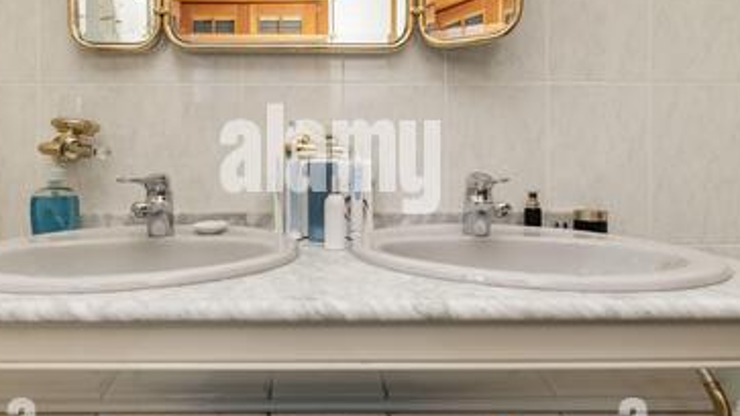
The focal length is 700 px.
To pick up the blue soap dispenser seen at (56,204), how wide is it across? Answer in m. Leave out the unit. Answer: 0.09
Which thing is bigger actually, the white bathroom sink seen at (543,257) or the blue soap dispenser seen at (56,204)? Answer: white bathroom sink
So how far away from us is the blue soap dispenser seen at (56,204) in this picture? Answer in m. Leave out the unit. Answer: 1.29
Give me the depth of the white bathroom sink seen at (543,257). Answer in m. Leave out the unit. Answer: 1.21
